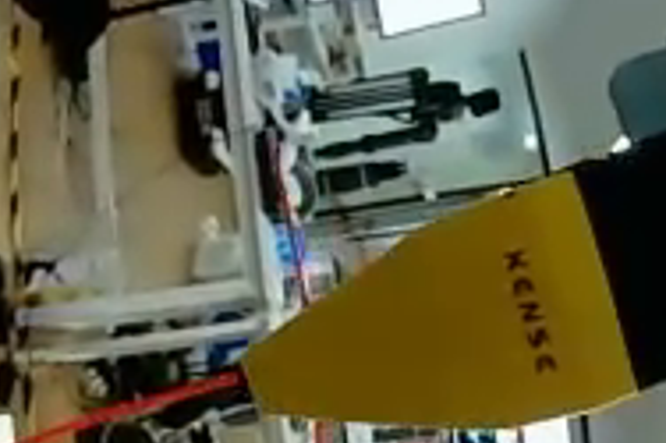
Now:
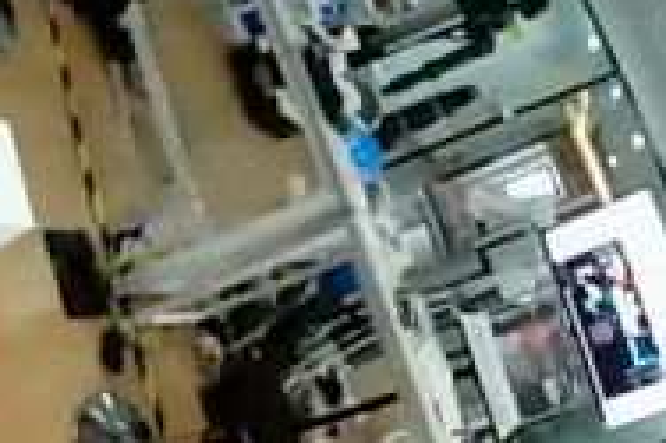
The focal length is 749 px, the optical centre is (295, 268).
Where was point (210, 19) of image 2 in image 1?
[168, 46]
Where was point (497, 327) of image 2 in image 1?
[378, 435]
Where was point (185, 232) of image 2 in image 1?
[97, 277]
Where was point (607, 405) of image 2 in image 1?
out of view
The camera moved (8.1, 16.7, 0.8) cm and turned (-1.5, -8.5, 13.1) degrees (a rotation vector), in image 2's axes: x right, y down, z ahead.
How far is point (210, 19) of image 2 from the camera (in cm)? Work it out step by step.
Match in image 1: (168, 46)
Lens distortion: too large to triangulate
Depth by eye ≈ 389.1 cm
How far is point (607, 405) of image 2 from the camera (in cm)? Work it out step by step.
Match in image 1: out of view, so can't triangulate
Depth by eye ≈ 196.7 cm
